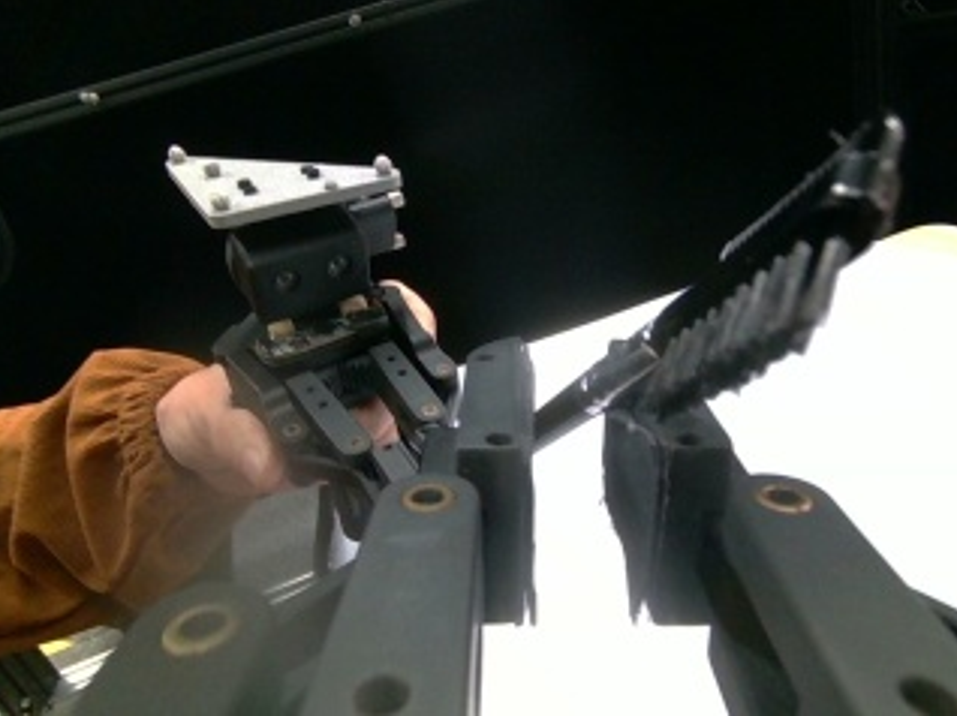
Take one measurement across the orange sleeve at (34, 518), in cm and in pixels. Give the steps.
Real span ≈ 12.6 cm
Endpoints: (0, 409), (70, 630)
Apparent span = √((70 − 0)² + (630 − 409)²) = 232 px
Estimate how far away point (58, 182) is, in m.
0.936
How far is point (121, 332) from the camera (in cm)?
102.5
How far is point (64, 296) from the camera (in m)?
0.995
